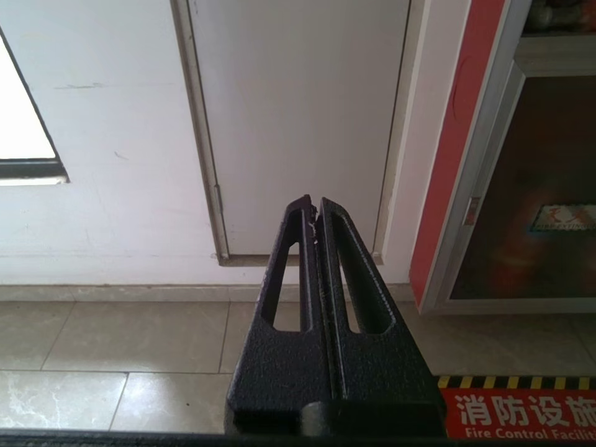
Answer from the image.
point (23,399)–the red floor marking at (532,413) distance: 1555 millimeters
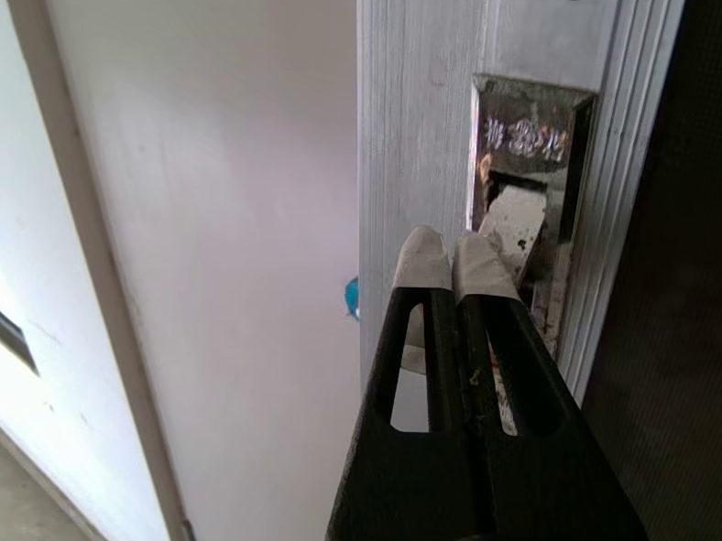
point (295,269)–point (283,382) distance: 169 millimeters
